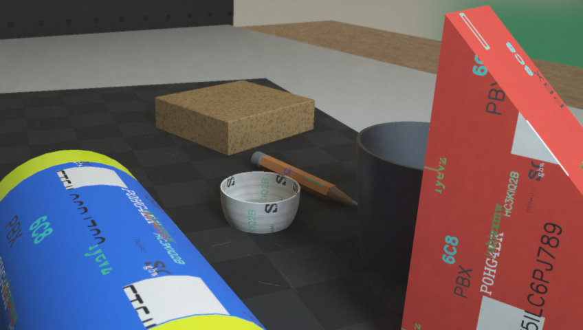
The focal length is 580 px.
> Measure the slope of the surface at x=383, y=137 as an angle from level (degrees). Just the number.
85
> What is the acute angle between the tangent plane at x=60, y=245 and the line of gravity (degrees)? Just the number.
65
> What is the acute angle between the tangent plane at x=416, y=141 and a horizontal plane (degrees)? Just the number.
84
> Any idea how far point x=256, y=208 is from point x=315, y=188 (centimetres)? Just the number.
6.5
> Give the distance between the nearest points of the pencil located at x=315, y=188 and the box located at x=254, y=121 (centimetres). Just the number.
2.6
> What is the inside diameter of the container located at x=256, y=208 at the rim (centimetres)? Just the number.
4.4
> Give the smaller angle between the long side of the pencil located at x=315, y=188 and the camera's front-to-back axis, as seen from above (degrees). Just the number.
43
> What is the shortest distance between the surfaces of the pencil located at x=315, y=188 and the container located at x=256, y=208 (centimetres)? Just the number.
2.3
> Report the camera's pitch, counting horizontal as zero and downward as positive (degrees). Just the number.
21
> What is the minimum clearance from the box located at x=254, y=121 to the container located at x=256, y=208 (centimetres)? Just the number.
8.0
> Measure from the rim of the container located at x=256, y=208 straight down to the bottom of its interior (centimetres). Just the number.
1.7
